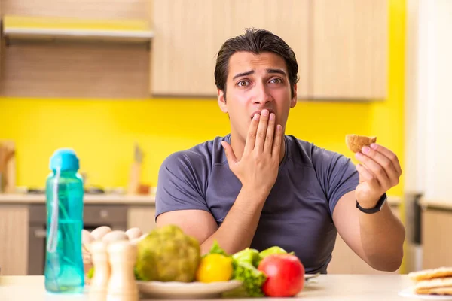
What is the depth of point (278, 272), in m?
1.474
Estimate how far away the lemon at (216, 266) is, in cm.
144.6
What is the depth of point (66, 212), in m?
1.476
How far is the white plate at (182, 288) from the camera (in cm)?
142.0
